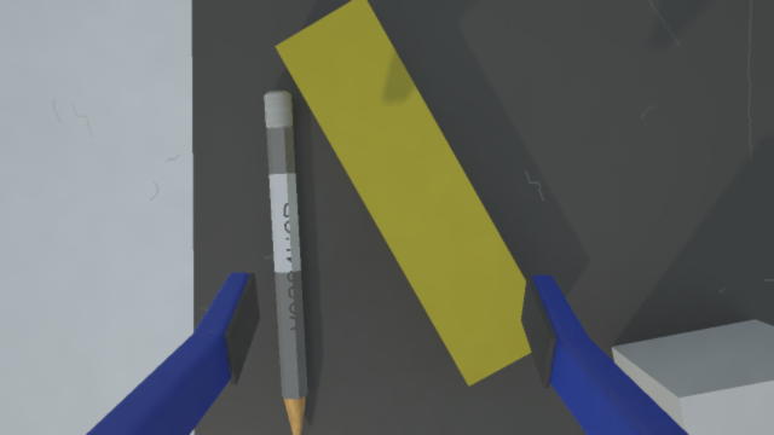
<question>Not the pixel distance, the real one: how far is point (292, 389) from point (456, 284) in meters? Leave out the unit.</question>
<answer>0.071</answer>
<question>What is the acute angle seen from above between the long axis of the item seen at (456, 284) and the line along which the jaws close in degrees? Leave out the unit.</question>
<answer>60</answer>
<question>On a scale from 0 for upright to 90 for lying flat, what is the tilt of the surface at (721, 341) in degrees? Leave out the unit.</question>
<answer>0</answer>
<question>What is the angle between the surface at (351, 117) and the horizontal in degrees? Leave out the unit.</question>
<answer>0</answer>
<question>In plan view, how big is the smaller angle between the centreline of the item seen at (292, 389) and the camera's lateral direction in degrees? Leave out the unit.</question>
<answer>87</answer>
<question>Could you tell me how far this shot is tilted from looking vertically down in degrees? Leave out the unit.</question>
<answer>3</answer>
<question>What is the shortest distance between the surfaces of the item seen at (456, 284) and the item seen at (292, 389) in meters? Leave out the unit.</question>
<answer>0.005</answer>
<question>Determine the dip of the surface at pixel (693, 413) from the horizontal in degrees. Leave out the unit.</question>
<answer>0</answer>
